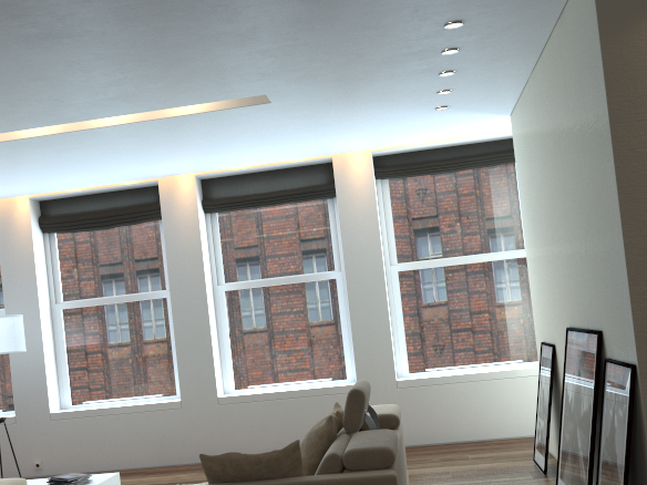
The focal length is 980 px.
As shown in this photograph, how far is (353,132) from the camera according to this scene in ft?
29.2

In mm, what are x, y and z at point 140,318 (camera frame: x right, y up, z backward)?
(-1992, -823, -10540)

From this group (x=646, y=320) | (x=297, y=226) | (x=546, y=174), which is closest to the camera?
(x=646, y=320)

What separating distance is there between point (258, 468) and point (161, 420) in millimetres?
5471

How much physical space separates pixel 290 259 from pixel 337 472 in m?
5.64

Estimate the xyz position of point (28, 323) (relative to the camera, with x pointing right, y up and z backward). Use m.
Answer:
(-3.17, -0.87, -10.30)

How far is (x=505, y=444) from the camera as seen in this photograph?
9.42 m

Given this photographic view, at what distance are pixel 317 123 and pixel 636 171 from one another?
3.76 metres

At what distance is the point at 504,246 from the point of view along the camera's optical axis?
10280 mm

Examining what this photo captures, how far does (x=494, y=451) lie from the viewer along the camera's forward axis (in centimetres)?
907

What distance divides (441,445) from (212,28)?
5702 millimetres

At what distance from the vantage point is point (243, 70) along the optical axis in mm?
6307

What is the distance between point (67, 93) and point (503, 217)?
17.6 feet

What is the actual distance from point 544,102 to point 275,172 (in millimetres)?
4054

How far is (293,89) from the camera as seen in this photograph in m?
6.98

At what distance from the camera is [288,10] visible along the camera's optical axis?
5.23 m

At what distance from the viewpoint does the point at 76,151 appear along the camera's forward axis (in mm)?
8198

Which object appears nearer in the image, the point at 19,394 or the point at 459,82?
the point at 459,82

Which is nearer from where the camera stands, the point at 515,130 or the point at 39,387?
the point at 515,130

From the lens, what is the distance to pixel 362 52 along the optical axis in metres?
6.25

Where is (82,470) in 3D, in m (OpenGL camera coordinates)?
(-2.55, -2.41, -10.14)

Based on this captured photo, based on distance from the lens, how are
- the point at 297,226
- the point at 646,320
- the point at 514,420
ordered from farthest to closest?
the point at 297,226 > the point at 514,420 > the point at 646,320

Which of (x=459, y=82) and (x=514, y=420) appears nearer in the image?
(x=459, y=82)
